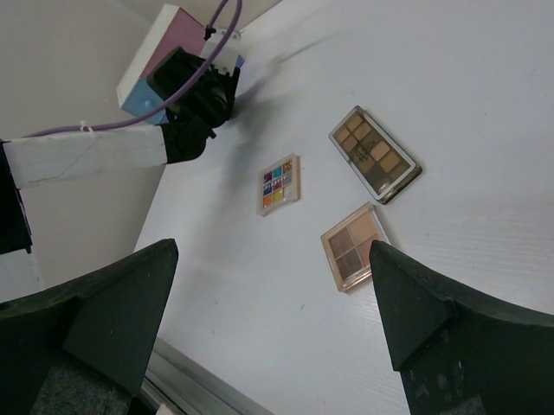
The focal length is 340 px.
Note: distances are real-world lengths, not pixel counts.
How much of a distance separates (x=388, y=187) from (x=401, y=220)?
0.123 ft

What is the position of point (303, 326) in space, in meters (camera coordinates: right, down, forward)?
(0.019, 0.126, 0.353)

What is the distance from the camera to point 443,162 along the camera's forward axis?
0.31m

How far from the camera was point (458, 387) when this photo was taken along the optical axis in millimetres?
72

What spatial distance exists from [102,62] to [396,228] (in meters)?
0.81

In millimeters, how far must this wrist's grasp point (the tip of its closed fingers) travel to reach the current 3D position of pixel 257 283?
295

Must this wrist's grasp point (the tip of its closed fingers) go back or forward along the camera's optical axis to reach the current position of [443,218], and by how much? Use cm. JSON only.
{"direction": "forward", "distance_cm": 14.0}

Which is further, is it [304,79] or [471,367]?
[304,79]

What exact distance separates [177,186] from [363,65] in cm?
47.1

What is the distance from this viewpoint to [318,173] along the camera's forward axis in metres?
0.42

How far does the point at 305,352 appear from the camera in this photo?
341mm

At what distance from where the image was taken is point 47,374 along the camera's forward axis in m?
0.07

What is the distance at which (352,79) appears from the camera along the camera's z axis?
44.5cm

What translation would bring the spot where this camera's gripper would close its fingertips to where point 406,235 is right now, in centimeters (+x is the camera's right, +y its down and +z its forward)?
(11.7, 0.9, 16.0)

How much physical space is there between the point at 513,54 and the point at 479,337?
331 millimetres

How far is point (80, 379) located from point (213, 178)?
1.831 feet

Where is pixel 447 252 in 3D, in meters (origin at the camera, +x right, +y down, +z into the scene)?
(0.134, 0.039, 0.276)

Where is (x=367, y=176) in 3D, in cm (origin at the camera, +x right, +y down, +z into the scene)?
(8.7, -3.0, 35.9)

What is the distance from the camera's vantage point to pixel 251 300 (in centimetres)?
42.8

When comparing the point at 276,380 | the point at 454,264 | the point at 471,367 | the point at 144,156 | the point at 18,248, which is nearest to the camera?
the point at 471,367

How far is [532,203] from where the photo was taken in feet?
0.81

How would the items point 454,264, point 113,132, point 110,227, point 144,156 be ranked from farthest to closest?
point 110,227 → point 144,156 → point 113,132 → point 454,264

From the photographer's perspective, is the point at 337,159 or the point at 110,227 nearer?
the point at 337,159

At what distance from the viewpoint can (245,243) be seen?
18.95 inches

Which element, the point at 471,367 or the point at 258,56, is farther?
the point at 258,56

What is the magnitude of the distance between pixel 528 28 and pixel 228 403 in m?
0.49

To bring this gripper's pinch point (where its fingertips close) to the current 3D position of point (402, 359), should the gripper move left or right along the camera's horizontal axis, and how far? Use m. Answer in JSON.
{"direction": "right", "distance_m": 0.043}
